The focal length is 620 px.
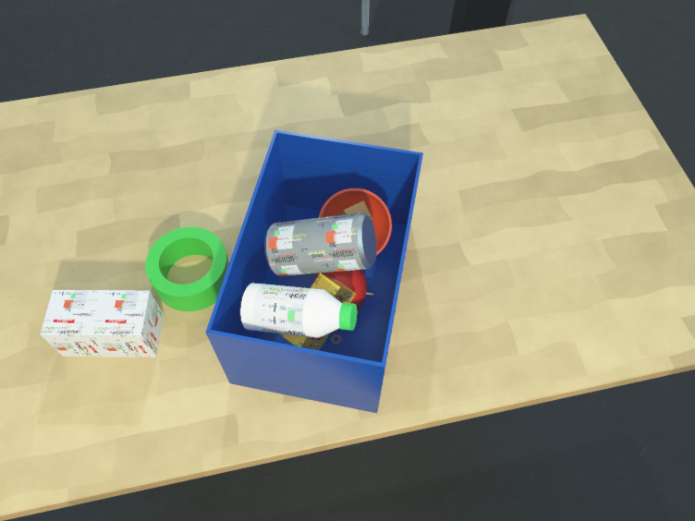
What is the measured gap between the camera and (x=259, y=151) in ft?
3.361

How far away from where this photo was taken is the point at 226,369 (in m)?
0.776

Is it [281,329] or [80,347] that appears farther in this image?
[80,347]

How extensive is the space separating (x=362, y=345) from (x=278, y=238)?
0.214 meters

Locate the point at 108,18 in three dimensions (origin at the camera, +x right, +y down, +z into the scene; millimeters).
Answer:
(-961, -976, 2474)

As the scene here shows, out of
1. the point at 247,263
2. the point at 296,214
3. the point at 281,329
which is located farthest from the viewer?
the point at 296,214

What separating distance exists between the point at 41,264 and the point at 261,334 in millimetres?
354

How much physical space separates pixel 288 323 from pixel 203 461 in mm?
230

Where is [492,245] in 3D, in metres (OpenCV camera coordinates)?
(0.218, -0.023, 0.936)

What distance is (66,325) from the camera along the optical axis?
0.781 metres

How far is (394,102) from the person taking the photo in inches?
42.59

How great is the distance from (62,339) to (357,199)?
0.423m

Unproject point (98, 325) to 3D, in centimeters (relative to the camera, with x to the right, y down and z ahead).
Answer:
(-31.6, 8.3, 78.1)

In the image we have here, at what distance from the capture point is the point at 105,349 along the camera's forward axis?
81.8 cm

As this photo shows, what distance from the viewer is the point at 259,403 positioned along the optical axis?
2.660 feet

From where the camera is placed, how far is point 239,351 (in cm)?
70.7

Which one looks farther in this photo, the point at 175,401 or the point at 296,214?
the point at 296,214

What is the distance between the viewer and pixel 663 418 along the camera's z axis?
167.4 centimetres

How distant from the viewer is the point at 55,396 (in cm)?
81.3

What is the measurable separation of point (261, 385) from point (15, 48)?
2202 mm

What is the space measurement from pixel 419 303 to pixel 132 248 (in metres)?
0.436

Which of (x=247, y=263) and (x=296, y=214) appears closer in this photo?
(x=247, y=263)

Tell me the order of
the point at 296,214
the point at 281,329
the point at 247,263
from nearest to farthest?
the point at 281,329
the point at 247,263
the point at 296,214
